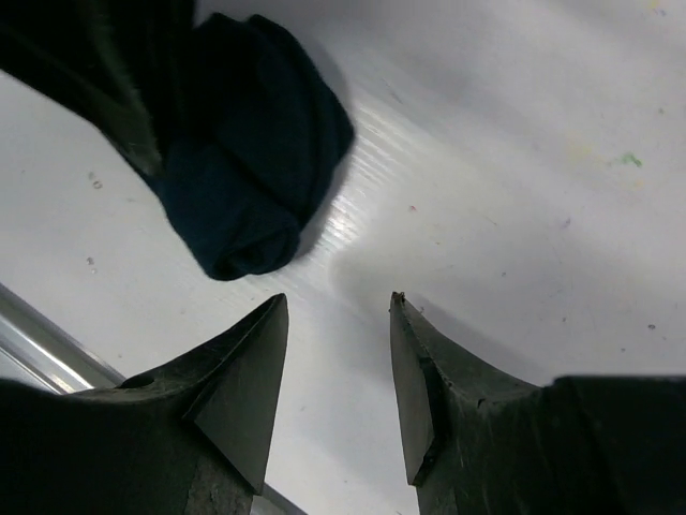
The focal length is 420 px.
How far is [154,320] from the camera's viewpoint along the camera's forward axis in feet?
0.68

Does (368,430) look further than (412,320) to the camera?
Yes

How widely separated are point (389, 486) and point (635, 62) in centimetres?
20.0

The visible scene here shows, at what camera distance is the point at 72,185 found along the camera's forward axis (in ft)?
0.67

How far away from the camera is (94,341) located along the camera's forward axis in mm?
219

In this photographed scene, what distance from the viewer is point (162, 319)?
207 mm

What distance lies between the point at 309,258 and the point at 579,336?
0.11m

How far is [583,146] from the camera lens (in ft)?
0.50

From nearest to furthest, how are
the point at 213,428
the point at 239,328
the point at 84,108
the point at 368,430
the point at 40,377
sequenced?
the point at 213,428 → the point at 239,328 → the point at 84,108 → the point at 368,430 → the point at 40,377

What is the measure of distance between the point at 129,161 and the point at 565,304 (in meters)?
0.18

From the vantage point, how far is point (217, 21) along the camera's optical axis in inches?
6.25

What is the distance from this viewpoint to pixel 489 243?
16.6 centimetres

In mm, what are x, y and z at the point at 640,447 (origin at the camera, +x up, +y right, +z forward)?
(-14, 21, 31)

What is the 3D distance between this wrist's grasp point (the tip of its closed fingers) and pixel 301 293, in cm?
4.2

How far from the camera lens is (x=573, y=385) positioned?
0.110ft

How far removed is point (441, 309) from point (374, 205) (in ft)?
0.17

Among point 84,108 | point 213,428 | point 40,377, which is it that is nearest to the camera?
point 213,428

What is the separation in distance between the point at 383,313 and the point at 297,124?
85mm

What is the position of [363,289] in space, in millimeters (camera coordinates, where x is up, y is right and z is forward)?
(-14, 5, 181)

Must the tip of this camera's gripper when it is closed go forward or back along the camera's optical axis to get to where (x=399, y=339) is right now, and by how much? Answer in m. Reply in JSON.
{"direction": "back", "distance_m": 0.030}

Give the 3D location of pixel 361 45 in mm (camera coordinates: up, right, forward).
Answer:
(81, 4, 162)

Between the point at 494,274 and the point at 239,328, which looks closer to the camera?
the point at 239,328

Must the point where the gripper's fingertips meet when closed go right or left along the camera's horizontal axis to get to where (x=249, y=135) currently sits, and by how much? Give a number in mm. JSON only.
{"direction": "left", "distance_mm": 34}

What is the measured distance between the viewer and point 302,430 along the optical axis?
0.20 meters

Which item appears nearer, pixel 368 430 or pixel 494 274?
pixel 494 274

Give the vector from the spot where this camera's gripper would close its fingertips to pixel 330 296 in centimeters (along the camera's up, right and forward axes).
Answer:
(0.0, -0.4, 3.6)
